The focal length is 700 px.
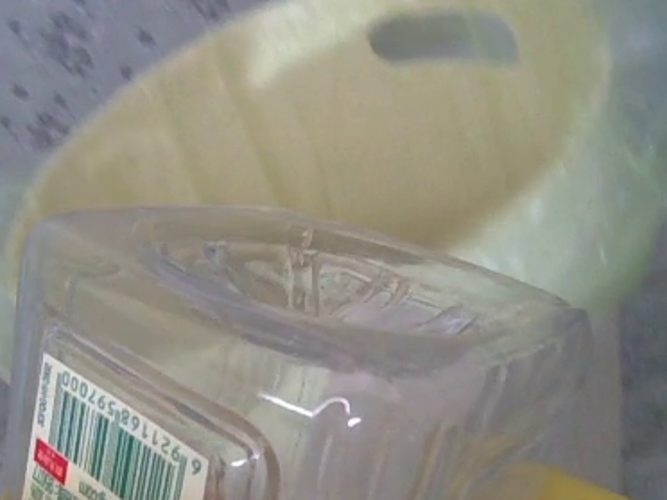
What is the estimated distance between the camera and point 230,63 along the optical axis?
40.3cm

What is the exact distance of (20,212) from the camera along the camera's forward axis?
315mm

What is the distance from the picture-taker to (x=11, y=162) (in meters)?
0.578

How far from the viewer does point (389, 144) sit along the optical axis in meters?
0.435

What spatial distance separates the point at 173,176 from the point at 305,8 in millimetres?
122

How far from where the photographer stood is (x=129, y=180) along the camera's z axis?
1.263 feet

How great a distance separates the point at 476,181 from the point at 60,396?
0.367 m

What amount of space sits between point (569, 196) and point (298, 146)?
25.3 centimetres

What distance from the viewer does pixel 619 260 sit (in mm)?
221

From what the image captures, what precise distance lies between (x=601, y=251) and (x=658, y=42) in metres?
0.076

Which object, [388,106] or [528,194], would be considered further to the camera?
[388,106]

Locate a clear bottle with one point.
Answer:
(284, 439)

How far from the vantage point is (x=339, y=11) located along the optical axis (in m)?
0.392

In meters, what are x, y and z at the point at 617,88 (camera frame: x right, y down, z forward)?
(0.086, -0.049, 0.225)

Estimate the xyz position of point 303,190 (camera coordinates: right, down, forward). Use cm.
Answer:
(-2.0, -3.8, 45.6)

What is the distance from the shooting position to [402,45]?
39.6cm

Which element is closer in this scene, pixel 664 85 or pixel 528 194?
pixel 528 194

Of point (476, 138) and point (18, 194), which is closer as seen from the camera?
point (18, 194)
